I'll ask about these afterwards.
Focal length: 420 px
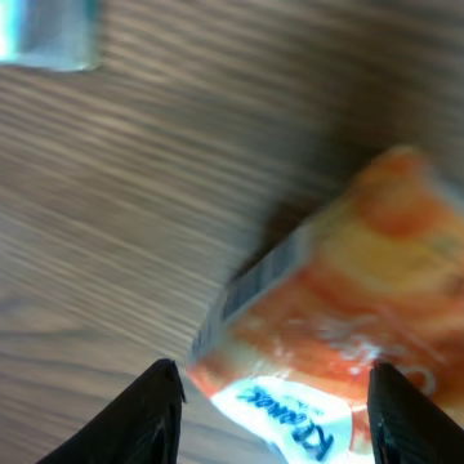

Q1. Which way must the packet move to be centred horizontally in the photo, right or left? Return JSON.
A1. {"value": "left"}

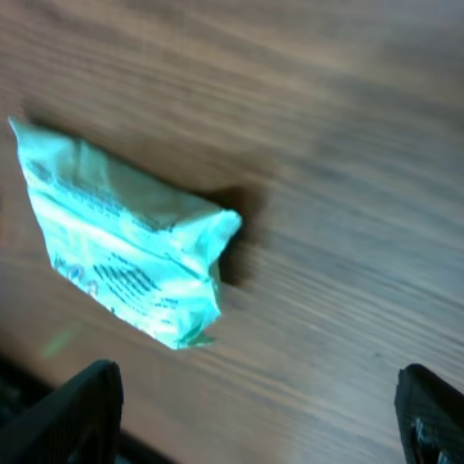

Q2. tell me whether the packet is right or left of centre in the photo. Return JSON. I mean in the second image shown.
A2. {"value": "left"}

